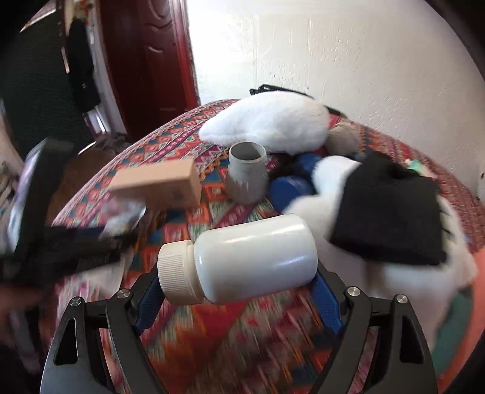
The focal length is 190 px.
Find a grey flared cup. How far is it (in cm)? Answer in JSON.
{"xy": [247, 172], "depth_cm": 21.8}
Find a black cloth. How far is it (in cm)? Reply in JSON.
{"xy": [387, 212], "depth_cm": 9.6}
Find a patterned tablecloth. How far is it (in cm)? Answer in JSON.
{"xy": [212, 333], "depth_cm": 14.7}
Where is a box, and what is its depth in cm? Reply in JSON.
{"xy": [158, 185], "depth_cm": 21.2}
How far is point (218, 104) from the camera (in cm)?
56.0
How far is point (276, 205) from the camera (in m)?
0.230
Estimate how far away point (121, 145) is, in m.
1.350
